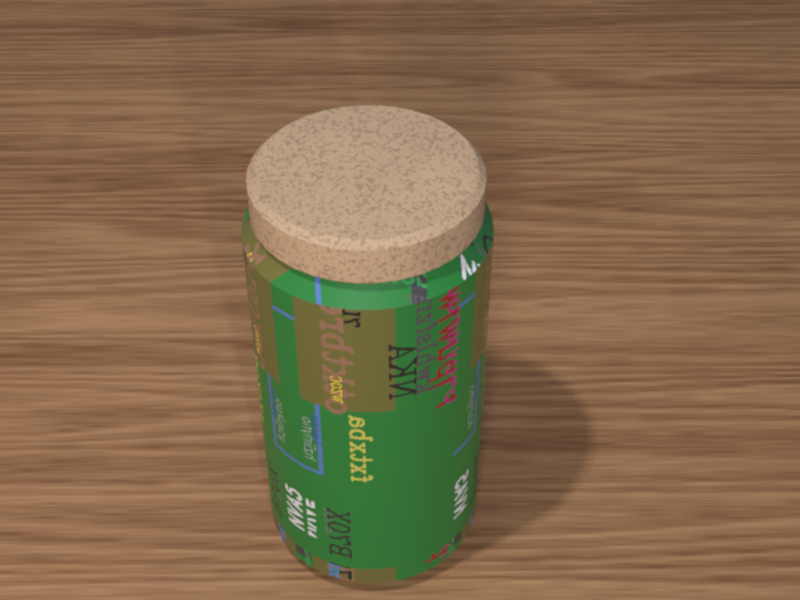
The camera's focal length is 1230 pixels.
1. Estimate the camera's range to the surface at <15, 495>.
44.0 centimeters
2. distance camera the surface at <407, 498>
37.9 centimeters
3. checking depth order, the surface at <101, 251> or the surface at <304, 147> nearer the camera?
the surface at <304, 147>
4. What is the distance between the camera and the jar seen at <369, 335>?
33.0 centimeters
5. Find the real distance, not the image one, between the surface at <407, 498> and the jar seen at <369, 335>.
7.2 centimeters
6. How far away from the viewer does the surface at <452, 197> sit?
32.7 centimeters
